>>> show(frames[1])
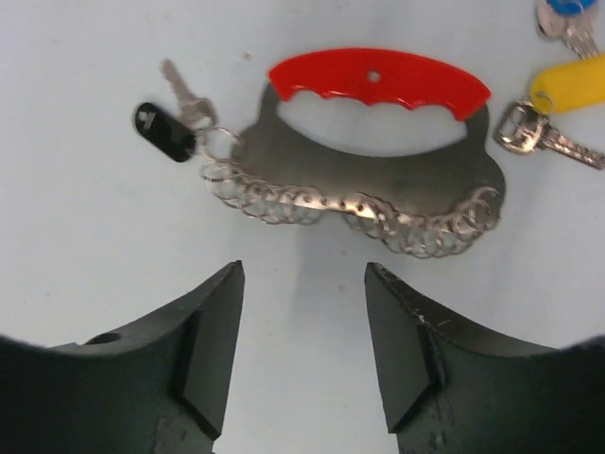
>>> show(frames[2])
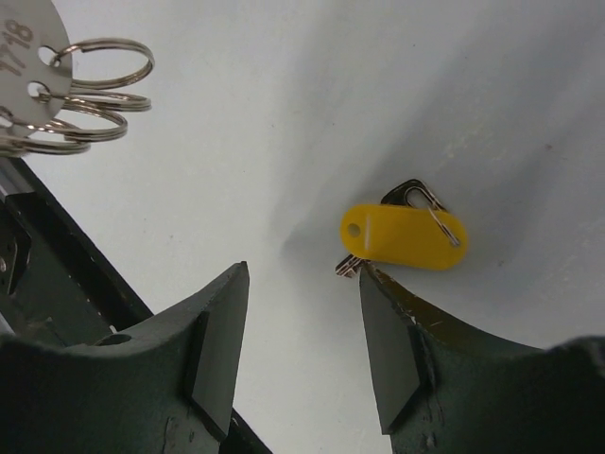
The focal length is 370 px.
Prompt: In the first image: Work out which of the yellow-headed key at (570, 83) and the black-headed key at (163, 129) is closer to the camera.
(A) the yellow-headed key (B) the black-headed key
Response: A

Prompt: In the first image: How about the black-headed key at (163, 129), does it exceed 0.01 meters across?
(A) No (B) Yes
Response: B

